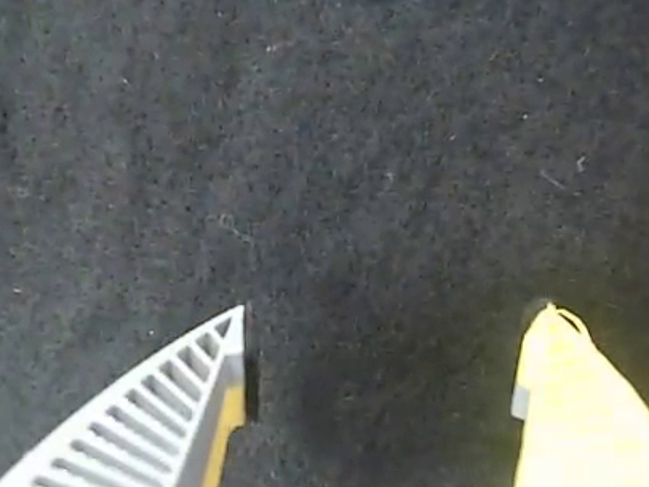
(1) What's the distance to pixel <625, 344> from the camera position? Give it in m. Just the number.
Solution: 0.139
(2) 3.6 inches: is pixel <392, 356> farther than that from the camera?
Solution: Yes.
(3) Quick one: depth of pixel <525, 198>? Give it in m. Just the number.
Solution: 0.141
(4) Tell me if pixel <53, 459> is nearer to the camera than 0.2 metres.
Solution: Yes.
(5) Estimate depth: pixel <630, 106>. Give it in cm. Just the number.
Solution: 14.0
